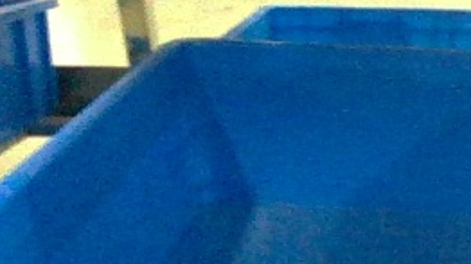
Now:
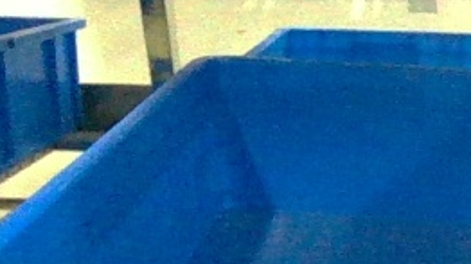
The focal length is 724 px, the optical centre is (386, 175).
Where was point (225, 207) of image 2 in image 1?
[204, 200]
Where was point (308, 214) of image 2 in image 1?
[292, 206]
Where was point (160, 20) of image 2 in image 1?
out of view
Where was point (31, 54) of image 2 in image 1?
out of view
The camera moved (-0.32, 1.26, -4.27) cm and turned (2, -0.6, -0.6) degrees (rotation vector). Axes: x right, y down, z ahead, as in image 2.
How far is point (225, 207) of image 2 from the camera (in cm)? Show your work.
In image 1: (204, 200)
Lens distortion: small
With the camera's turn undone = (204, 200) rotated by (-2, 0.6, 0.6) degrees = (211, 223)
Disparity in y = 223 - 207 = 16 px
Pixels from centre = 223 - 175 = 48 px
Depth = (focal length * move down - pixels from centre * move ahead) / disparity = (724 * 1.26 - 48 * (-4.27)) / 16 = (912.24 - (-204.96)) / 16 = 1117.2 / 16 = 69.8 cm
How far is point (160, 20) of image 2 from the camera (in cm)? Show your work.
In image 1: out of view, so can't triangulate
Estimated depth ~ 107.0 cm
